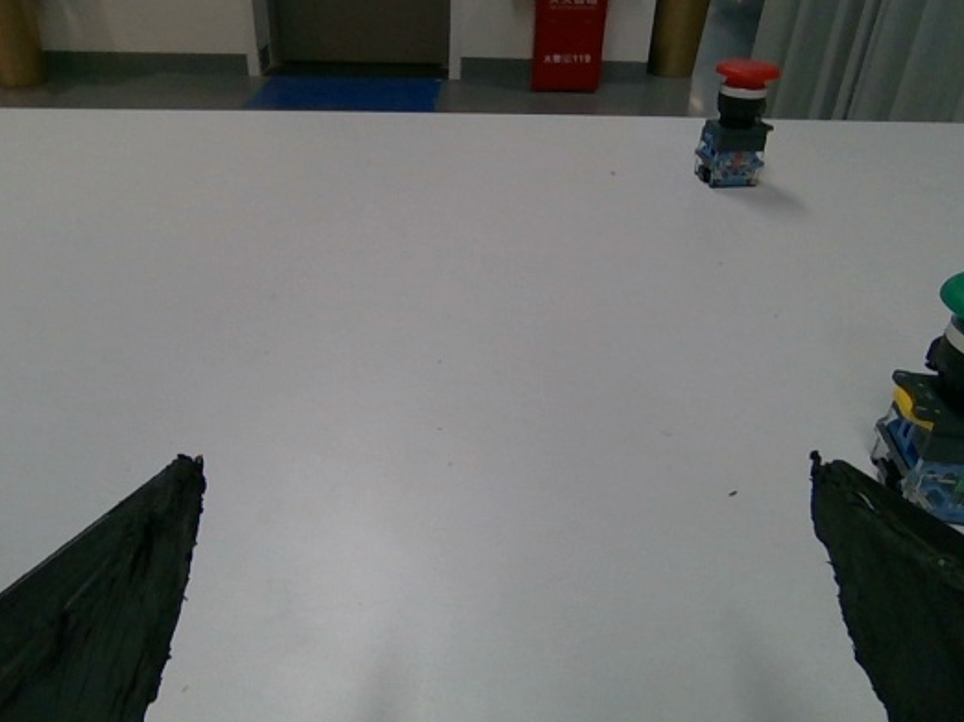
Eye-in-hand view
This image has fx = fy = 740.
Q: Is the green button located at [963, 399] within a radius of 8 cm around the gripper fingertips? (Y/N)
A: N
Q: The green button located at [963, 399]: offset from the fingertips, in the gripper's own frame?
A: right: 14.5 cm / down: 5.7 cm / forward: 9.5 cm
